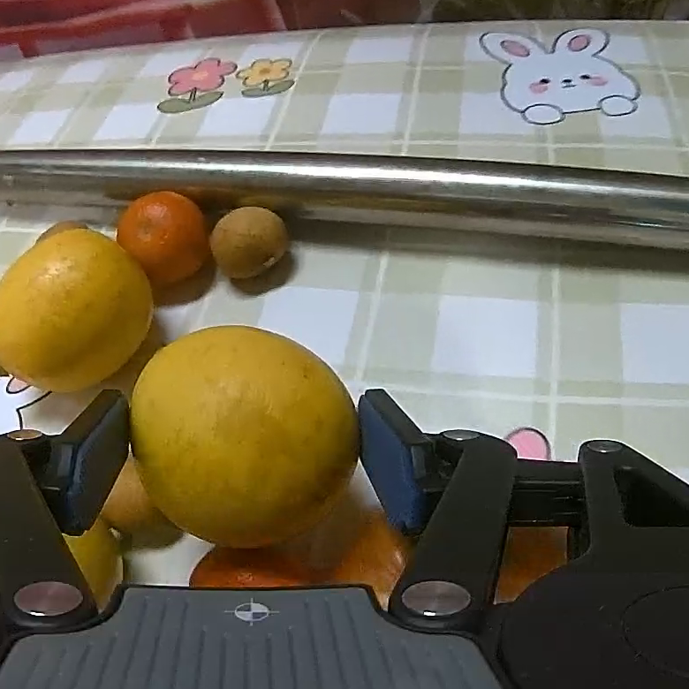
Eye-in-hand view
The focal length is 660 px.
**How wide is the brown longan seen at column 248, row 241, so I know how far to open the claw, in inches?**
roughly 1.2 in

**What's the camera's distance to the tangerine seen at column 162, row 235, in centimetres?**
roughly 25.5 cm

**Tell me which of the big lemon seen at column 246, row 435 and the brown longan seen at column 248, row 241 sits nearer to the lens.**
the big lemon

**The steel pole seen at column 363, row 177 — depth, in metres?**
roughly 0.247 m

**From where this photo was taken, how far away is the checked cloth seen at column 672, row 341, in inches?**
roughly 7.5 in

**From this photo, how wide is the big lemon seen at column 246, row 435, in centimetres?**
roughly 4.7 cm

